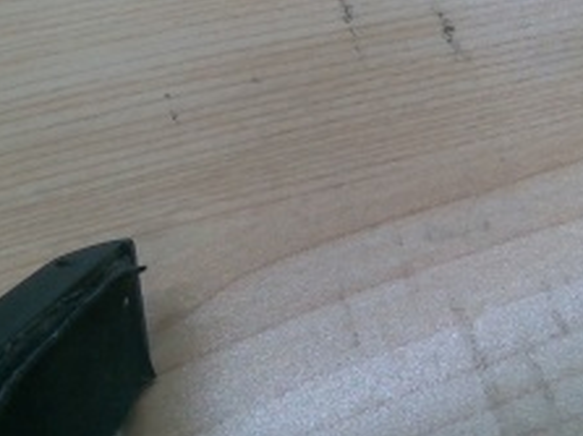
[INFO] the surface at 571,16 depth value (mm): 128
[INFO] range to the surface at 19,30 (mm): 146
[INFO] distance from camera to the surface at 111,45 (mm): 141
